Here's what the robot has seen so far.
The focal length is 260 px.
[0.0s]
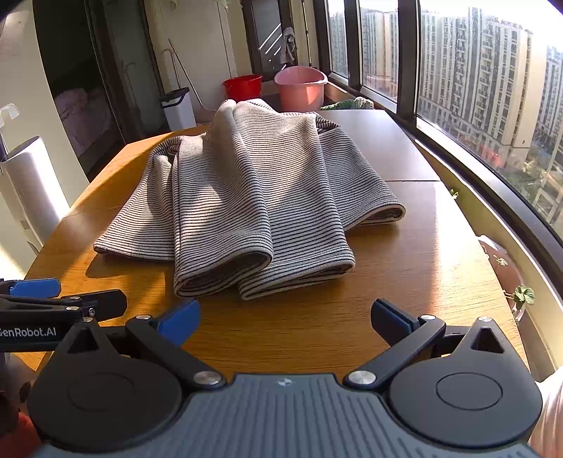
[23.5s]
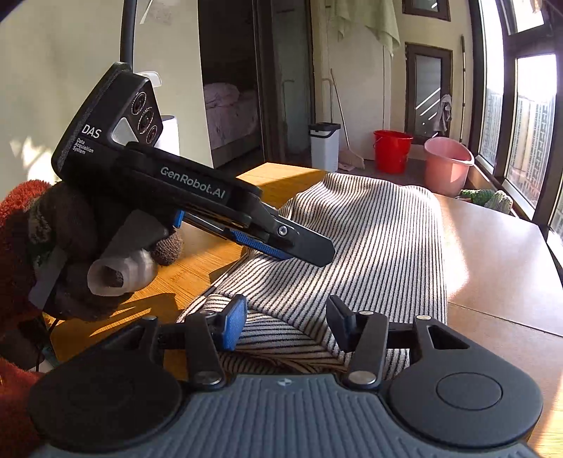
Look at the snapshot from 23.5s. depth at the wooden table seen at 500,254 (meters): 0.261
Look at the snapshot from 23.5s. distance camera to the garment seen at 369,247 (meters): 0.229
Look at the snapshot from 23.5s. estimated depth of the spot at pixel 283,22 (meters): 1.679
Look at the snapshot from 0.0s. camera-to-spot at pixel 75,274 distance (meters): 0.231
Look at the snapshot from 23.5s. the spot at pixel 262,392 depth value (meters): 0.053
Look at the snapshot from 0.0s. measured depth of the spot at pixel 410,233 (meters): 0.216
